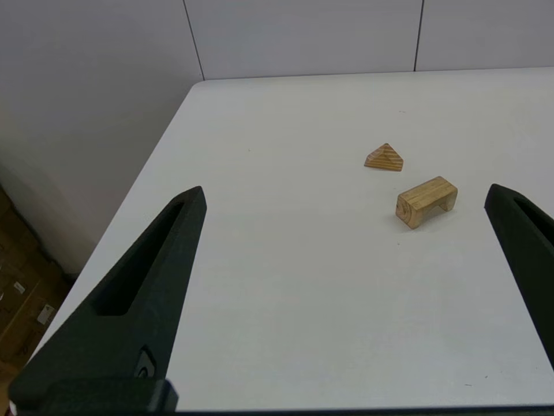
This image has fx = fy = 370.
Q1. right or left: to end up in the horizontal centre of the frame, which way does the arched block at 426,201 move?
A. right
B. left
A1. B

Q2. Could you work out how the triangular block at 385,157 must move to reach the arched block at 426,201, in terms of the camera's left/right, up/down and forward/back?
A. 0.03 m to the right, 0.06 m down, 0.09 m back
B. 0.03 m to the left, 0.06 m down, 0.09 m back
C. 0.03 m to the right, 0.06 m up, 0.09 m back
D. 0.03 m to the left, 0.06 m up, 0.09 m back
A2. A

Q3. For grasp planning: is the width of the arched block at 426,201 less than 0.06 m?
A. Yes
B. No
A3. A

